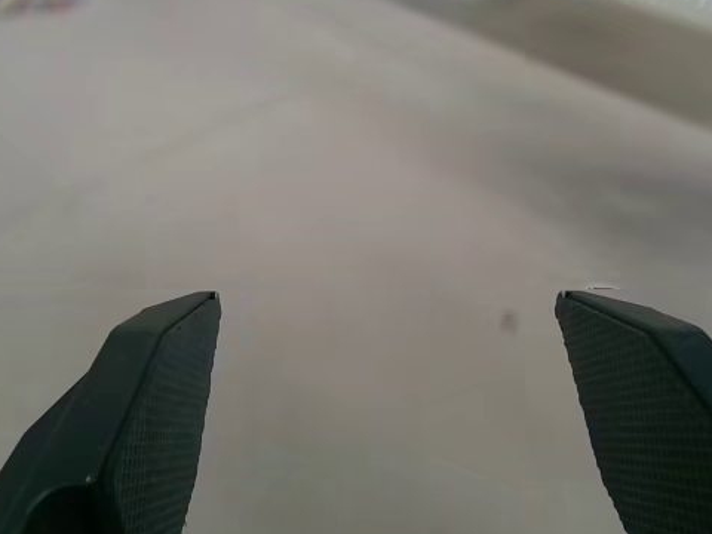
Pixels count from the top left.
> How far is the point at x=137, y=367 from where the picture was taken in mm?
69 mm.
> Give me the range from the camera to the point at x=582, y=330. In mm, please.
98 mm.
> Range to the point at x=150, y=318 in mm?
83 mm.
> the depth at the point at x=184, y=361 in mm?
82 mm.
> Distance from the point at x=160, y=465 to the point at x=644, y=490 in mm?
61 mm.
